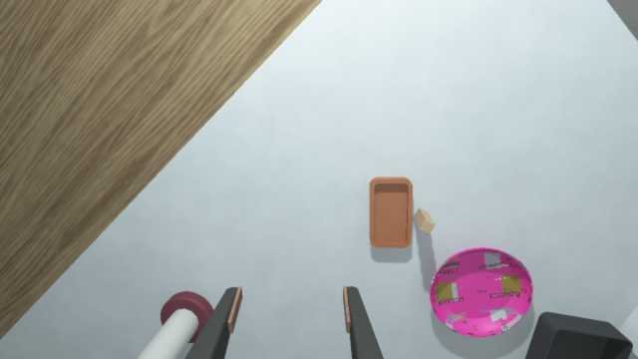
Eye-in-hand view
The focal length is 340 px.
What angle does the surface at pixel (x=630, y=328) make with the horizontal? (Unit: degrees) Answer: 90
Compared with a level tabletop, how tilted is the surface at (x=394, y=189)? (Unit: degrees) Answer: 0
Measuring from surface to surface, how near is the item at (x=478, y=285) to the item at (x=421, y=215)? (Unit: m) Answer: 0.062
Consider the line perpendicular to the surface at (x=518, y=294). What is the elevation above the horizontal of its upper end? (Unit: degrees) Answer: 44
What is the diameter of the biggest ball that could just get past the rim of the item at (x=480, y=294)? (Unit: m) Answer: 0.145
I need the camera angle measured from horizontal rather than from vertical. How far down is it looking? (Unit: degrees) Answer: 75
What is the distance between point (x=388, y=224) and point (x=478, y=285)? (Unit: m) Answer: 0.173
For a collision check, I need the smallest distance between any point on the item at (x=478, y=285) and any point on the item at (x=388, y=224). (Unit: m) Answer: 0.055
